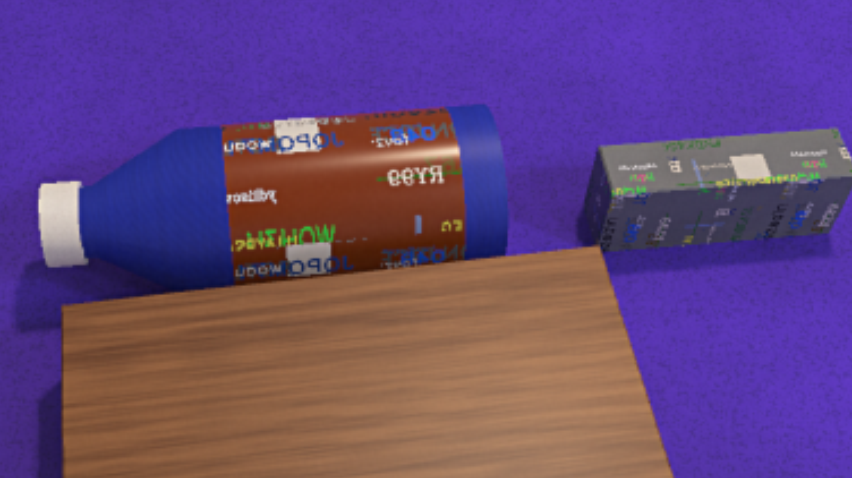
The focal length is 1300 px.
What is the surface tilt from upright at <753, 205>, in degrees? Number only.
0
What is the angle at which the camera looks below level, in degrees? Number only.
54
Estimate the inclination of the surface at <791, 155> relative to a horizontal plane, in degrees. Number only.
0
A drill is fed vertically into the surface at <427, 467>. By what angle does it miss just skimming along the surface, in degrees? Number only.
90
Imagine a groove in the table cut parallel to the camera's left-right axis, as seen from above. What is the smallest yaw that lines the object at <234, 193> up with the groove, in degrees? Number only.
9
